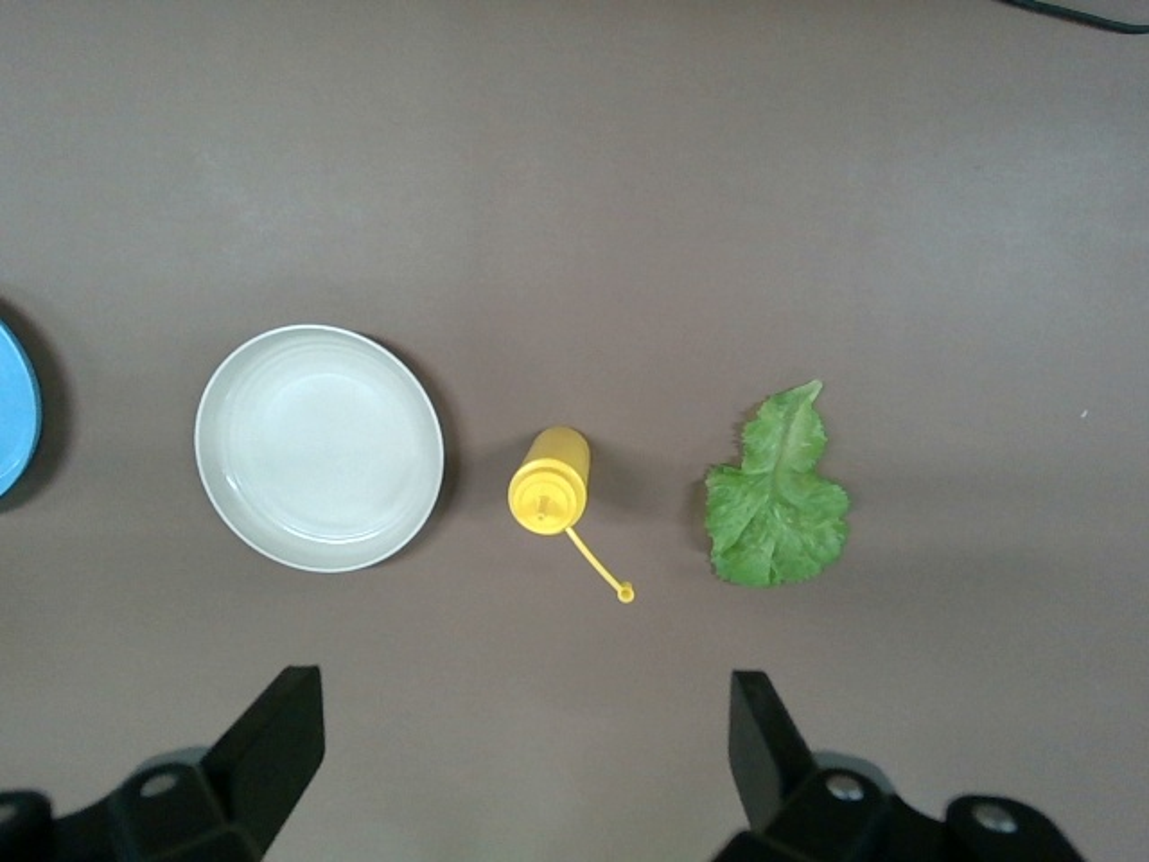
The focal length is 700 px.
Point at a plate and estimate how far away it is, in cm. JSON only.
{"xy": [316, 426], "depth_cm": 55.9}
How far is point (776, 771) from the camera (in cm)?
11.4
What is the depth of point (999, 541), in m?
0.56
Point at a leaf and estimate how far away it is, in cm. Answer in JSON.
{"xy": [776, 525], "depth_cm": 54.3}
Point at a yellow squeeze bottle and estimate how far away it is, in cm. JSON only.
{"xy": [548, 485], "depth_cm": 41.1}
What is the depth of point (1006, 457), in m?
0.55
